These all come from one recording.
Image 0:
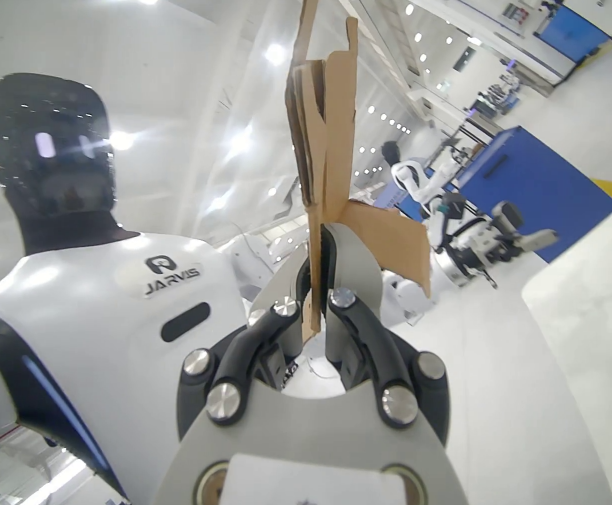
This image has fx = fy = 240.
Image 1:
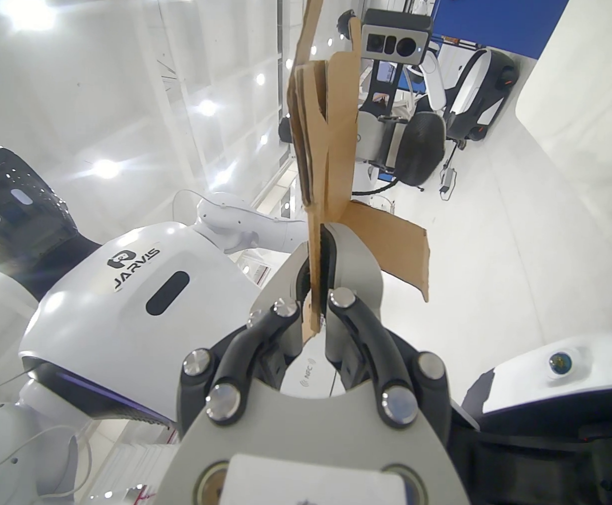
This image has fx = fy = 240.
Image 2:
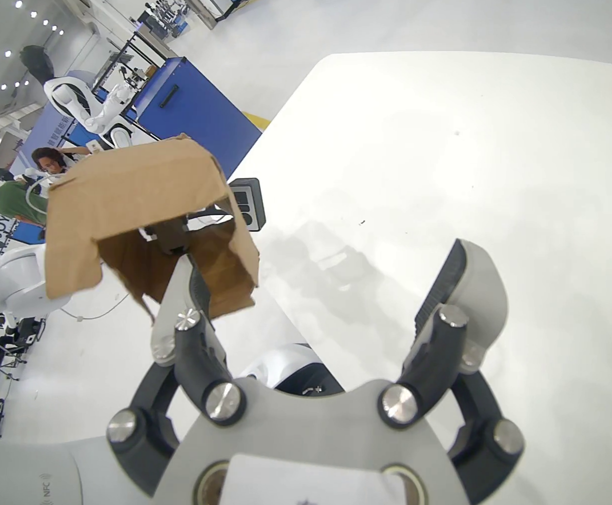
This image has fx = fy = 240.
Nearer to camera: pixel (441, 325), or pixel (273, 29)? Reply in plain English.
It looks like pixel (441, 325) is nearer.
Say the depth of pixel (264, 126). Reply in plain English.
That's 2.19m.
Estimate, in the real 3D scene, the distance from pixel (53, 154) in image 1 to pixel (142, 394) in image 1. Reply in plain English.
Around 4.04m.
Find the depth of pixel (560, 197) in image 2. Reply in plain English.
The depth is 0.27m.
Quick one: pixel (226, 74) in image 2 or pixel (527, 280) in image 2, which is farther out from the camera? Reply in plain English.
My answer is pixel (226, 74) in image 2.
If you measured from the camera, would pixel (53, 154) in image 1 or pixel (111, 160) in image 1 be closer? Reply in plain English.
Pixel (53, 154) in image 1 is closest.
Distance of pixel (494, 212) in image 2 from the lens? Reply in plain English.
About 0.31m.
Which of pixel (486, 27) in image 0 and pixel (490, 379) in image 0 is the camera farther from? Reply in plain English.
The farther one is pixel (486, 27) in image 0.
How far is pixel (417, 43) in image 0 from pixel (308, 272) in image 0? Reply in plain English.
Roughly 8.46m in a straight line.
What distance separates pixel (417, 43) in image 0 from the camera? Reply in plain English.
It's roughly 5.81m from the lens.
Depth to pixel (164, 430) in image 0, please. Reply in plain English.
About 0.25m from the camera.
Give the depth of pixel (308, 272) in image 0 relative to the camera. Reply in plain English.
Close to 0.11m.
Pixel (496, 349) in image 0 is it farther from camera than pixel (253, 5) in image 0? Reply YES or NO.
NO
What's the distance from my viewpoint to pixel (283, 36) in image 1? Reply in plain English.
About 5.10m from the camera.
